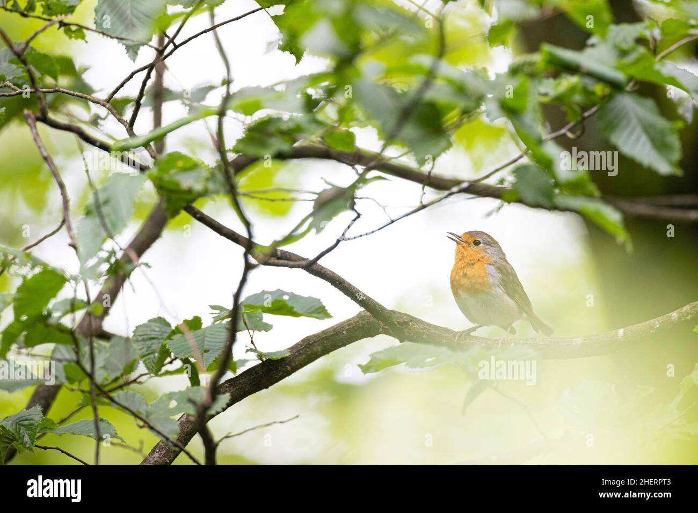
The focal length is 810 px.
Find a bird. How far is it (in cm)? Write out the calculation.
Location: (488, 286)
Opposite edges: (451, 232), (547, 335)
Apparent span = sqrt((547 - 451)^2 + (335 - 232)^2) = 141 px
Real span ≈ 12.5 cm
Distance = focal length * real span / apparent span = 810 * 12.5 / 141 = 71.8 cm
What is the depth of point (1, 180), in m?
0.937
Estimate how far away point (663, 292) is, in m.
0.708
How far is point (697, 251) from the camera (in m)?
0.710
